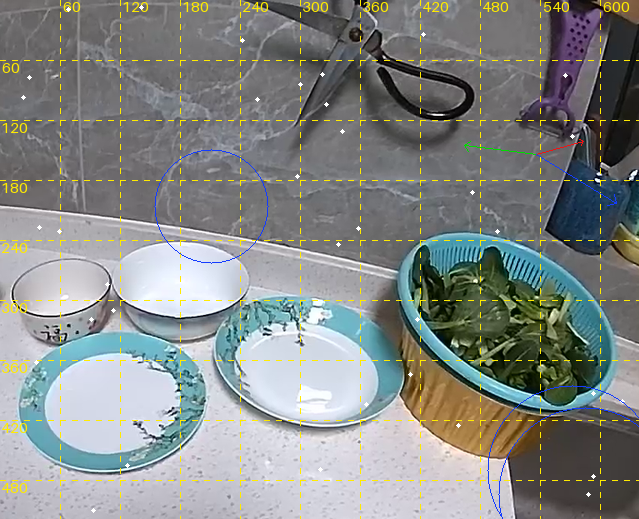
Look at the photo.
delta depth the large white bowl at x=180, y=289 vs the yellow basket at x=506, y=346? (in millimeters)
Depth difference is 166 mm.
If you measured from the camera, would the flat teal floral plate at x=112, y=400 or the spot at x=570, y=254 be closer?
The flat teal floral plate at x=112, y=400 sits closer.
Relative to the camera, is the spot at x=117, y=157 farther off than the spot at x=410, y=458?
Yes
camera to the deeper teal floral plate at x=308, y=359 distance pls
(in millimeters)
586 mm.
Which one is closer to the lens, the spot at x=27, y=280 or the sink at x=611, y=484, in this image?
The spot at x=27, y=280 is closer to the camera.
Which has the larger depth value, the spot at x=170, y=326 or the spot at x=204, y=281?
The spot at x=204, y=281 sits farther back.
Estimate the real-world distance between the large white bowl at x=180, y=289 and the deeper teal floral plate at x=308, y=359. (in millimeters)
201 mm or so.
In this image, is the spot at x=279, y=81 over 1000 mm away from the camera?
No
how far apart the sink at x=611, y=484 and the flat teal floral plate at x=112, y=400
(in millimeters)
I get 761 mm.
